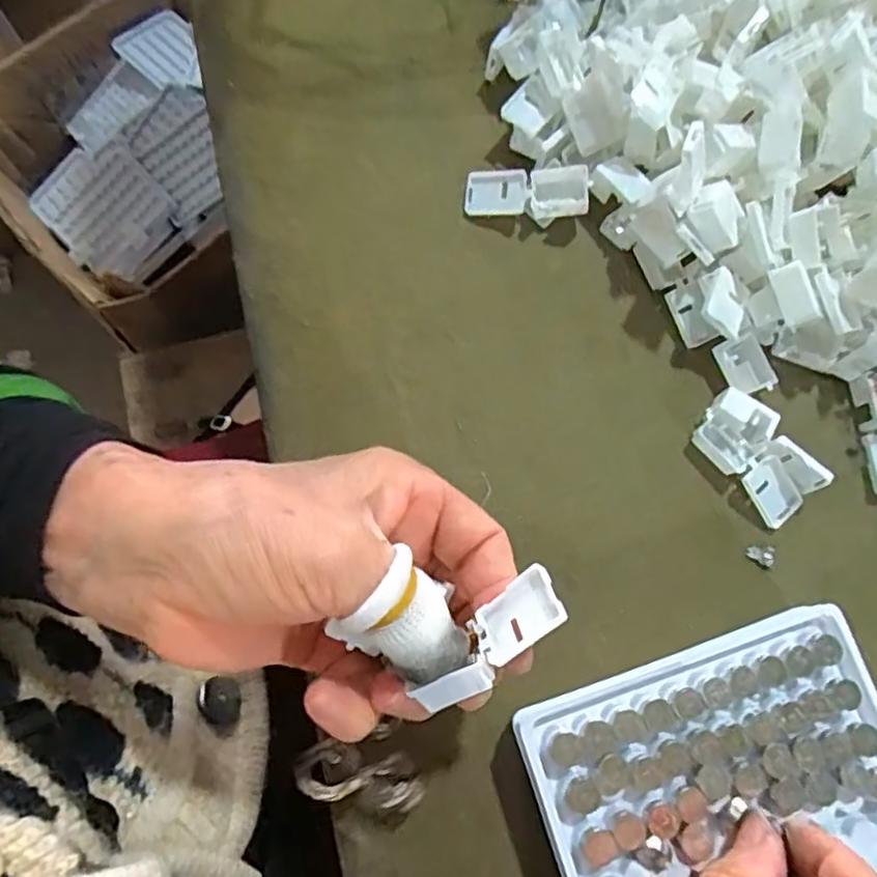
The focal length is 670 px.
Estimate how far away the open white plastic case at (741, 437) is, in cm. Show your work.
Endpoints: (762, 403), (713, 465)
Physical size ≈ 3.4 cm
Apparent size = √((762 − 713)² + (465 − 403)²) = 79 px
Depth = focal length × physical size ÷ apparent size = 670 × 3.4 ÷ 79 = 28.8 cm
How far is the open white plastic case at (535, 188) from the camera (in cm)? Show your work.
Endpoints: (464, 197), (588, 190)
Physical size ≈ 5.7 cm
Apparent size = √((588 − 464)² + (197 − 190)²) = 124 px
Depth = focal length × physical size ÷ apparent size = 670 × 5.7 ÷ 124 = 30.8 cm
